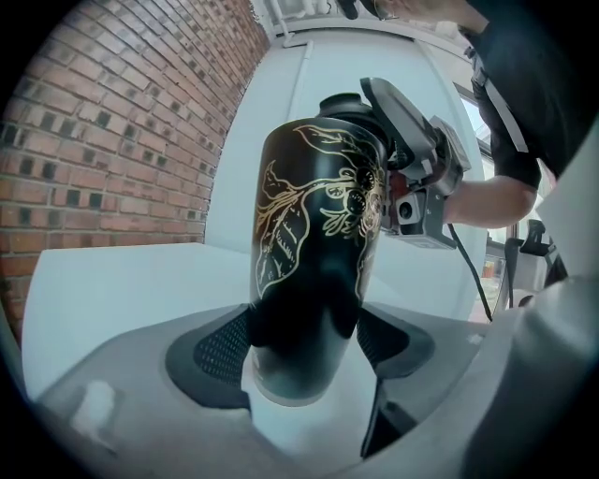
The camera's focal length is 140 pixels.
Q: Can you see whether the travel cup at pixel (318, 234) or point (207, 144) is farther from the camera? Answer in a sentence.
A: Between the travel cup at pixel (318, 234) and point (207, 144), the greater distance from the camera belongs to point (207, 144).
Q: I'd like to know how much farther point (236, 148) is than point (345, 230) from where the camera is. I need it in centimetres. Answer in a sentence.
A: With point (345, 230) set to zero depth, point (236, 148) sits at 56.3 centimeters.
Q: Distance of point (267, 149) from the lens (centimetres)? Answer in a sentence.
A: Seen from the camera, point (267, 149) lies at a depth of 8.6 centimeters.
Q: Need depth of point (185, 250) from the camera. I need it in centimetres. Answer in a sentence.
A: Point (185, 250) is at a depth of 43.0 centimeters.
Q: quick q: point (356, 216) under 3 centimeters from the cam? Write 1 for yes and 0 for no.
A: 0
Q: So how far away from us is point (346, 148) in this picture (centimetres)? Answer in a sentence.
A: The depth at point (346, 148) is 7.1 centimeters.
